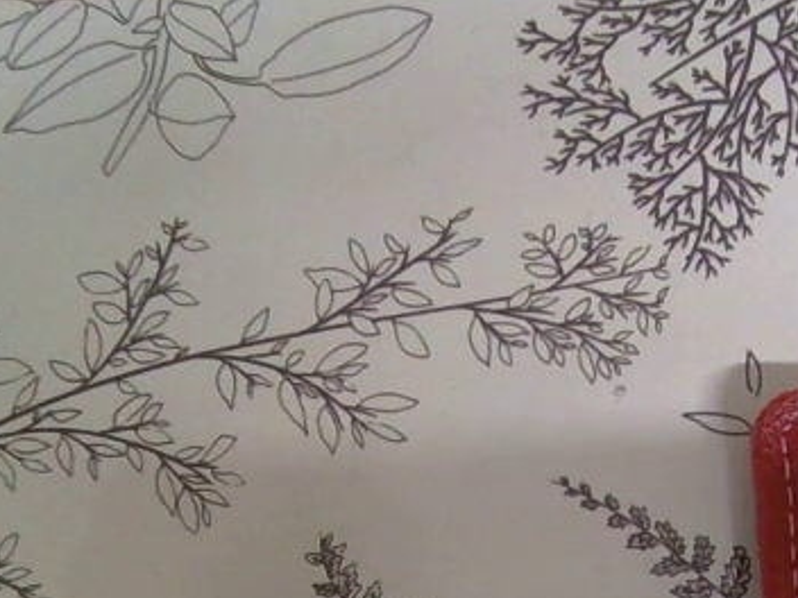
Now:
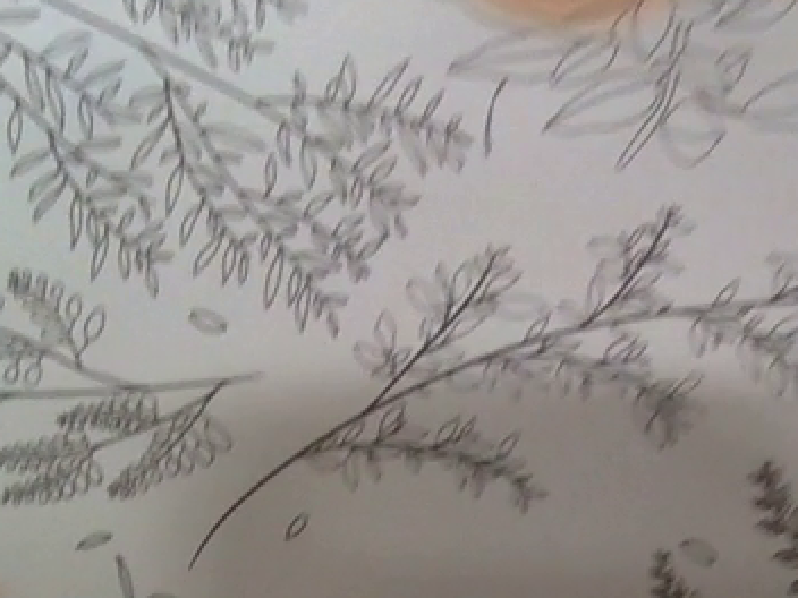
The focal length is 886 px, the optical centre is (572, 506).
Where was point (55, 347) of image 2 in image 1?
out of view
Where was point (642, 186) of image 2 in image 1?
[138, 195]
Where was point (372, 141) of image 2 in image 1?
out of view
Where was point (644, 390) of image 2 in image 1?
[166, 461]
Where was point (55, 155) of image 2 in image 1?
out of view
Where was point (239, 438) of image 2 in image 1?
out of view
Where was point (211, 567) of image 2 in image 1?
out of view
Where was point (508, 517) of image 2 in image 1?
out of view
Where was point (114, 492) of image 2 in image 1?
out of view
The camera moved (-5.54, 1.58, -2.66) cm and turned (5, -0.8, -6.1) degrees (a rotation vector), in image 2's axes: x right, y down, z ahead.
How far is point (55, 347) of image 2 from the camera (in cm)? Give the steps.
In image 1: out of view, so can't triangulate
Depth by eye ≈ 13.2 cm
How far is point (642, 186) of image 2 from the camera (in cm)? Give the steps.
In image 1: (138, 195)
Lens distortion: small
Corrected for the turn = (138, 195) rotated by (-5, 0.8, 6.1) degrees = (195, 239)
Parallax in x = 195 - 642 = -447 px
Pixels from centre = 195 - 572 = -377 px
Depth = (focal length * move right - pixels from centre * move ahead) / parallax = (886 * (-5.54) - (-377) * (-2.66)) / (-447) = (-4908.44 - 1002.82) / (-447) = -5911.26 / (-447) = 13.2 cm
